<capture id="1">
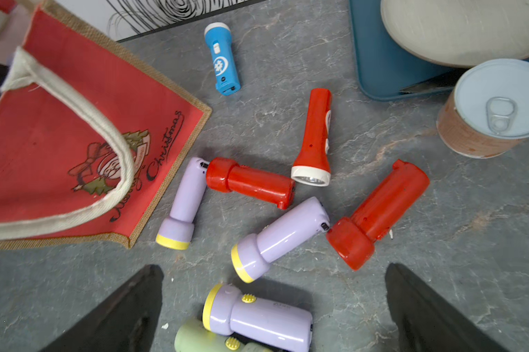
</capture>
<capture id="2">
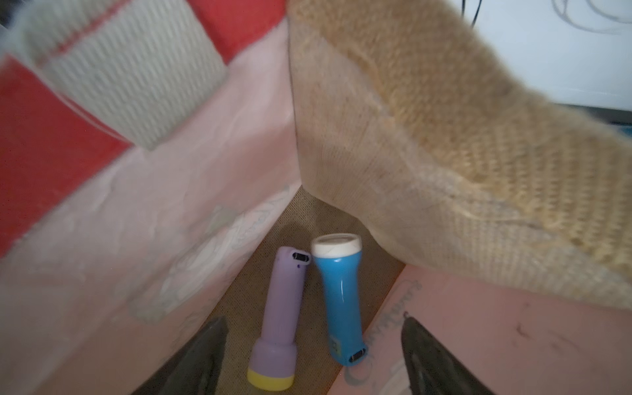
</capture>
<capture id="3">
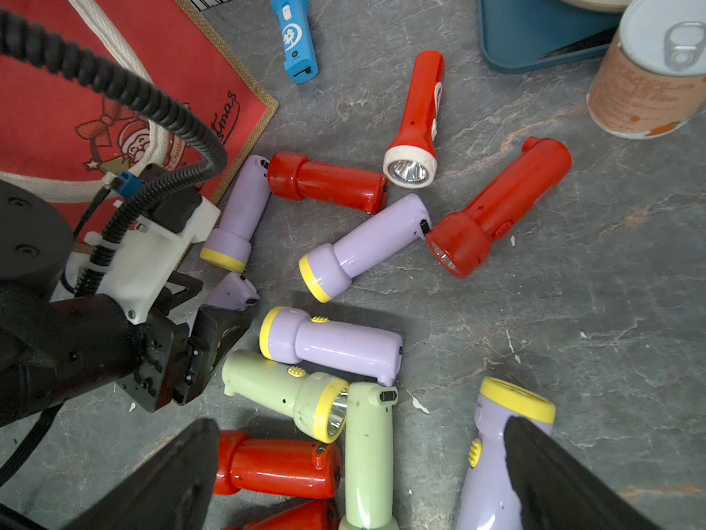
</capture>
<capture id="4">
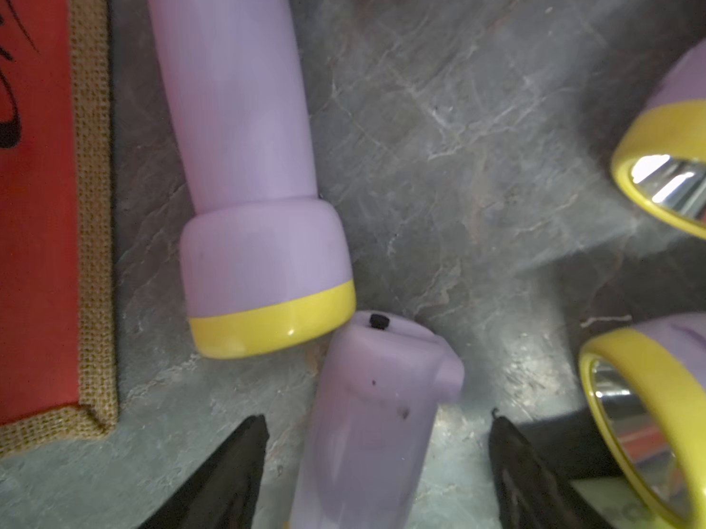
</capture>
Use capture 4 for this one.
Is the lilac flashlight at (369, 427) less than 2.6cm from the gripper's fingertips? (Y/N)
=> Y
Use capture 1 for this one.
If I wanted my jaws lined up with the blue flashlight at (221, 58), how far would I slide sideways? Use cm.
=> Left by 9.4cm
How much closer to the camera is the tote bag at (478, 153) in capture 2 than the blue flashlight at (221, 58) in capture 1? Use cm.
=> 32.5cm
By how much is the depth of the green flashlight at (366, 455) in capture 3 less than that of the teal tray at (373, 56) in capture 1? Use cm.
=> 11.1cm
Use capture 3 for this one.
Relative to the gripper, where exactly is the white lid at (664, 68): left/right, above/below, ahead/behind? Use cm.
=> Right by 19.1cm; up by 10.8cm; forward by 16.0cm
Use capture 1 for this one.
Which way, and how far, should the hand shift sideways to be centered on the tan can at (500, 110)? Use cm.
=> Right by 20.2cm
